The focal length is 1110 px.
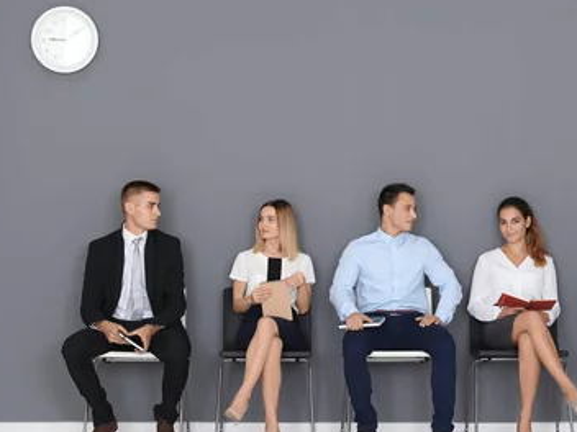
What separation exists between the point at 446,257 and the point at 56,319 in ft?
6.61

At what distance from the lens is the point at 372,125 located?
571 centimetres

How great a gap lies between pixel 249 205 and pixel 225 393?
967mm

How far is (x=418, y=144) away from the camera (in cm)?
570

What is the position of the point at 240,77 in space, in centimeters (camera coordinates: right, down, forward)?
(-25, -72, 575)

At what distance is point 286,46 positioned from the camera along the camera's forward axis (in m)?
5.75

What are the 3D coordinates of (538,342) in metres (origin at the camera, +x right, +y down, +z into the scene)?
(1.16, 0.59, 5.11)

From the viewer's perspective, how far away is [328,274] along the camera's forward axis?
5.68 m

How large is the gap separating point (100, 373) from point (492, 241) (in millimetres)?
2111

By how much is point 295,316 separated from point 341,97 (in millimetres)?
1169

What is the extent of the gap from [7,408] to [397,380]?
1.98m

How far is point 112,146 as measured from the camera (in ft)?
18.9

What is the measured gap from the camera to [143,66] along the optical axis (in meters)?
5.77

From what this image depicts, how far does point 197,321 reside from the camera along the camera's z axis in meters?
5.68

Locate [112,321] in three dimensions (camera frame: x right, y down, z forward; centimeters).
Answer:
(-84, 51, 537)

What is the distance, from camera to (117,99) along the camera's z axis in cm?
577

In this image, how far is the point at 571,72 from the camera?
568 centimetres

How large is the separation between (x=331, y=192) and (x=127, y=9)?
1.43m
